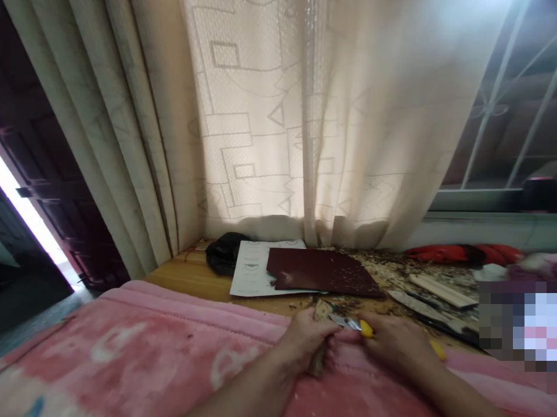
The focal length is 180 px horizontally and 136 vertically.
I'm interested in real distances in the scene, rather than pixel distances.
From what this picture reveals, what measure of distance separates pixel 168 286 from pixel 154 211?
0.908ft

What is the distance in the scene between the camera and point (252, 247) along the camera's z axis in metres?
0.630

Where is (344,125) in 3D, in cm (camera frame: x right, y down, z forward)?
(16.2, -27.7, 48.3)

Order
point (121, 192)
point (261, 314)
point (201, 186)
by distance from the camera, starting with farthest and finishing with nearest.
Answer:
point (201, 186) → point (121, 192) → point (261, 314)

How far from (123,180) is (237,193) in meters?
0.356

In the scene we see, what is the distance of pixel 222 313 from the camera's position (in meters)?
0.354

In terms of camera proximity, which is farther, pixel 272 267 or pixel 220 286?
pixel 272 267

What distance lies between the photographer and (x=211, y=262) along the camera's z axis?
0.542m

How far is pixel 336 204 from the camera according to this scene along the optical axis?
58.3cm

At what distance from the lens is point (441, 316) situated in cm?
38.9

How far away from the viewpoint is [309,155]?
470 millimetres

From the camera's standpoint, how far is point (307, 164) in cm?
48.3

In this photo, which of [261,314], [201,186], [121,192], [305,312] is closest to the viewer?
[305,312]

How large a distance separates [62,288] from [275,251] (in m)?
1.906

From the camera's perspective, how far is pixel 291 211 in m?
0.640

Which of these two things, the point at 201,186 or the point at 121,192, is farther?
the point at 201,186

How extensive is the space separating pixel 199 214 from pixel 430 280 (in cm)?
72.1

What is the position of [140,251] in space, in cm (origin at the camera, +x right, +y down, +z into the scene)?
(-50.4, 20.9, 60.4)

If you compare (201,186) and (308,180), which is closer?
(308,180)

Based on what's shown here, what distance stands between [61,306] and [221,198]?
1790 millimetres

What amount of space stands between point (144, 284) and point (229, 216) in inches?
14.14

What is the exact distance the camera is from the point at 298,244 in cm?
66.7

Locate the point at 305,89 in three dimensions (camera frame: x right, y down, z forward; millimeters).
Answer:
(55, -338, 399)
